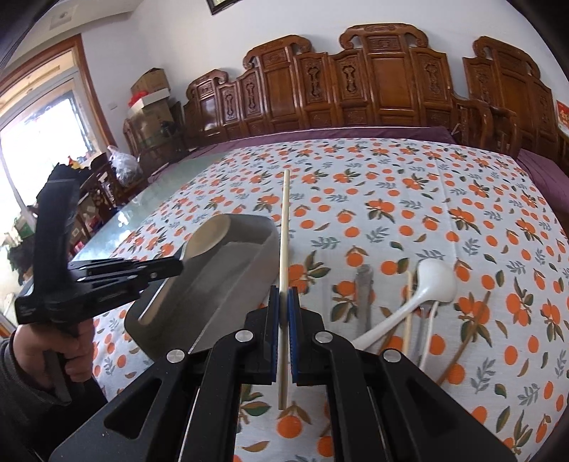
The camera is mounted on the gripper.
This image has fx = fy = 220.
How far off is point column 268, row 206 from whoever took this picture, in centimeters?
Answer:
I'd say 39.5 cm.
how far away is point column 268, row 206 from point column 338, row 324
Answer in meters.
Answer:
Straight line: 0.257 m.
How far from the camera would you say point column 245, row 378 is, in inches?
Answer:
2.5 in, roughly.
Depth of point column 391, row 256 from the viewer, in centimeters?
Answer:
Roughly 23.9 cm.
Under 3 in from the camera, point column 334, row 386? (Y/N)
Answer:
Y
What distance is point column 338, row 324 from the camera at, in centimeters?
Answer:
Depth: 19.7 cm.
